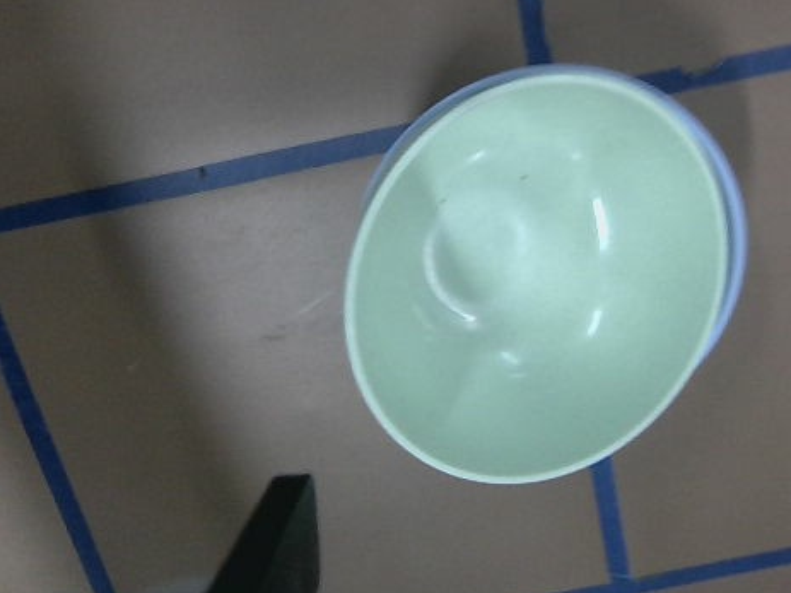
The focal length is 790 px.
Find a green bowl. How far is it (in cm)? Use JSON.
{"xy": [542, 286], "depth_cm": 31.9}
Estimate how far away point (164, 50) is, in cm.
30.1
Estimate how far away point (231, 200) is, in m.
0.319
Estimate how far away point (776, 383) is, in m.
0.355
